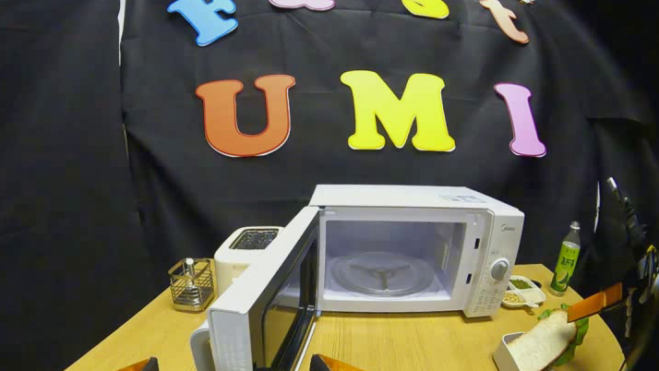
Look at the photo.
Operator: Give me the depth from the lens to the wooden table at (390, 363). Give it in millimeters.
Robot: 375 millimeters
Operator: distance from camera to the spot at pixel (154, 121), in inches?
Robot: 31 inches
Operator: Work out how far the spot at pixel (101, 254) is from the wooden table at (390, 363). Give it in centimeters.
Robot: 80 centimeters
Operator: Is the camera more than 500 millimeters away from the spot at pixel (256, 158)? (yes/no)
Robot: yes
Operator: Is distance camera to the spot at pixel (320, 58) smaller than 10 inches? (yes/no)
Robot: no
